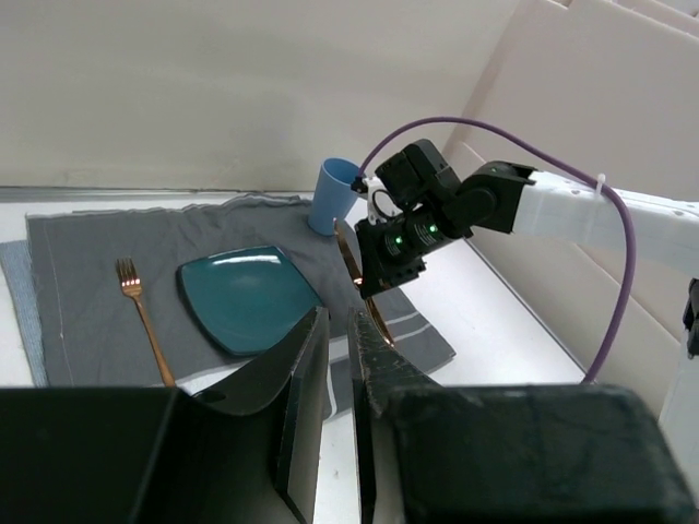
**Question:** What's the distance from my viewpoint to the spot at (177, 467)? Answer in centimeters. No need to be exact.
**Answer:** Approximately 4 centimeters.

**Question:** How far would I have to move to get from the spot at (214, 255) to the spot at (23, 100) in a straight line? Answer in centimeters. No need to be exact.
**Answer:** Approximately 31 centimeters.

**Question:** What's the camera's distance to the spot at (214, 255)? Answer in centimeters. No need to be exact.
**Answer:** Approximately 64 centimeters.

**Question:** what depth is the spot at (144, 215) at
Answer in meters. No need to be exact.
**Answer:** Approximately 0.66 meters.

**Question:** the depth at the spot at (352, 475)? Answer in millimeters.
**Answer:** Approximately 500 millimeters.

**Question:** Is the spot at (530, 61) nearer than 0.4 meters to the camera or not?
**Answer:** Nope.

